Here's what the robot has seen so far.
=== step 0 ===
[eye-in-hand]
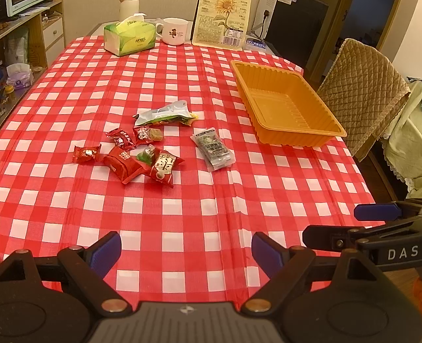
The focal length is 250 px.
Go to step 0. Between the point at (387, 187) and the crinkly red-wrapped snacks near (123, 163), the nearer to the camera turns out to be the crinkly red-wrapped snacks near (123, 163).
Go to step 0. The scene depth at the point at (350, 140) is 98.4 cm.
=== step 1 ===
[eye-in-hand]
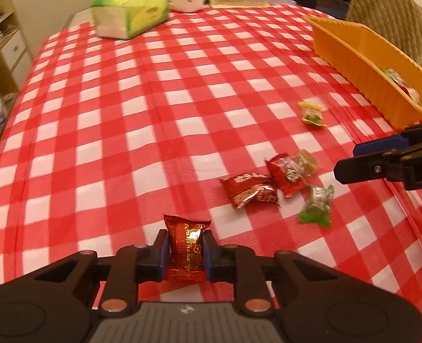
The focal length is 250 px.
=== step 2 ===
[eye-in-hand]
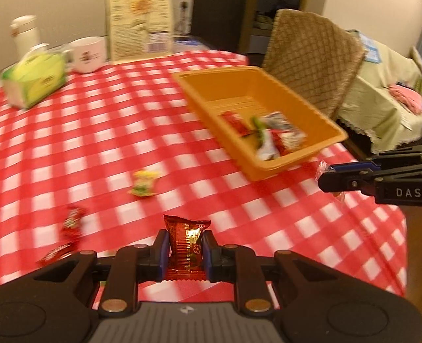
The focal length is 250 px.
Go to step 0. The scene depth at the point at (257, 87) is 63.8 cm.
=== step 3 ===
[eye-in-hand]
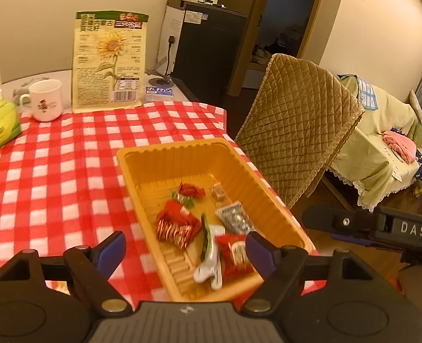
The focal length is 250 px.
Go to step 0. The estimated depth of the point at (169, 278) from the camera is 28.1 cm.
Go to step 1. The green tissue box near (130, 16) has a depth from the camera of 36.7 cm.
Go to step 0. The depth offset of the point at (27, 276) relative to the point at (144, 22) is -57.4 cm.
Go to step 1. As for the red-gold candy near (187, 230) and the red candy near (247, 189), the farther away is the red candy.
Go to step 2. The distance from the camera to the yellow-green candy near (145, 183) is 31.5 cm.
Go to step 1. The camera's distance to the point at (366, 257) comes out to 17.7 cm.
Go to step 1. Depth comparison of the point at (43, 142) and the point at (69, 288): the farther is the point at (43, 142).
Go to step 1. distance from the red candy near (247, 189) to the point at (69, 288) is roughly 15.6 cm
